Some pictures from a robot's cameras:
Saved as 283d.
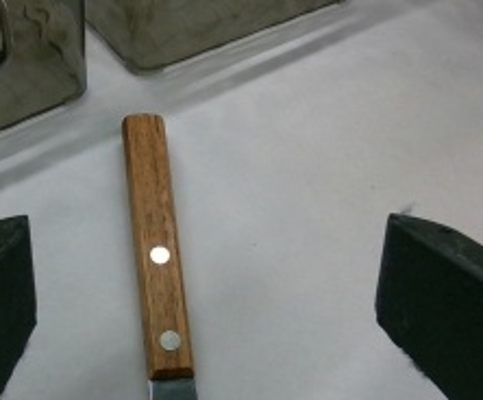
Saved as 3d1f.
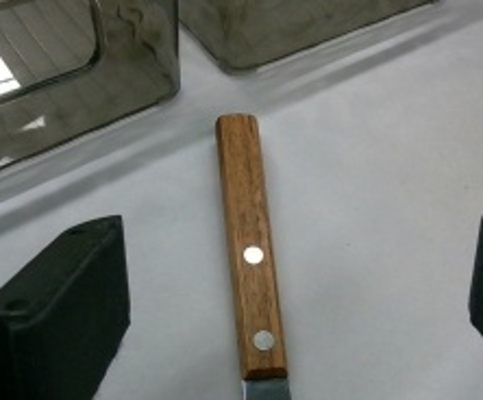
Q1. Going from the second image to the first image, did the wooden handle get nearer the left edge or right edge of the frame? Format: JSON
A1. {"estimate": "left edge"}

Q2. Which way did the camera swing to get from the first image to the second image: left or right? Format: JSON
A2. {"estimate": "left"}

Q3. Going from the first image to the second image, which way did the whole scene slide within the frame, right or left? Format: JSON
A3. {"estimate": "right"}

